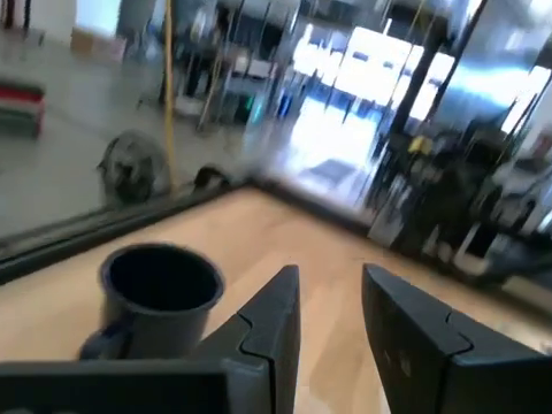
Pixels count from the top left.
depth diff the point at (362,89) - the point at (365,344): 12.9ft
depth diff the point at (6,137) - the point at (50,323): 9.0ft
depth diff the point at (300,51) - the point at (547,269): 12.6ft
the point at (178,108) depth: 15.5ft
estimated 3D distance, the point at (362,89) to the point at (50,323): 14.7ft
the point at (6,137) to the point at (300,51) straight line: 10.3ft
Distance (the point at (178,108), the point at (365,344)): 15.4ft
